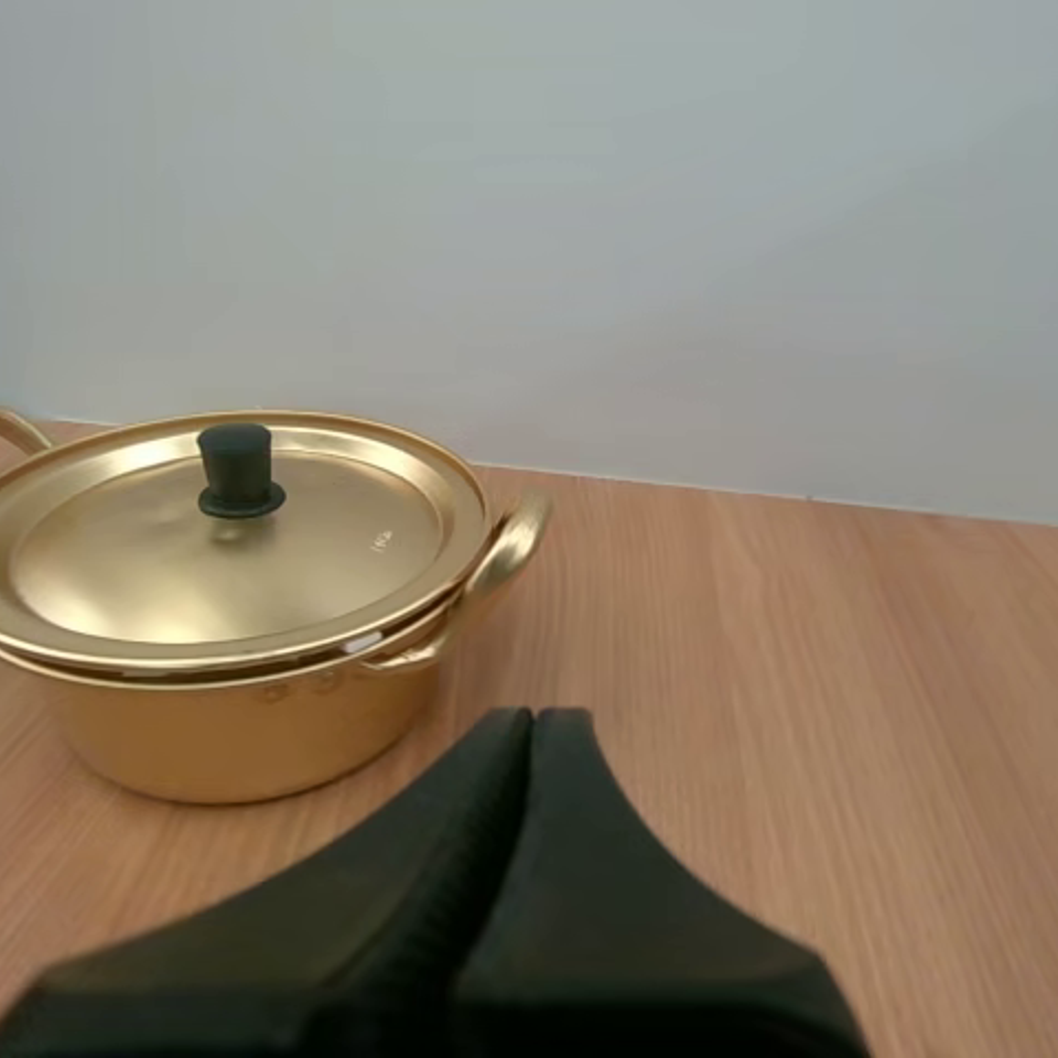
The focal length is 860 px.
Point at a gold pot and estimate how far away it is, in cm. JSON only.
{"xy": [221, 649], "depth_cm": 22.4}
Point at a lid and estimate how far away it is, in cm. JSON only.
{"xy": [241, 538], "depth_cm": 27.1}
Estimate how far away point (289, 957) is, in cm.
5.6
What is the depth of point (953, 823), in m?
0.303
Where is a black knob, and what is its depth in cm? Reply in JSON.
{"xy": [234, 450], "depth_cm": 27.5}
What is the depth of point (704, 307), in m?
0.450
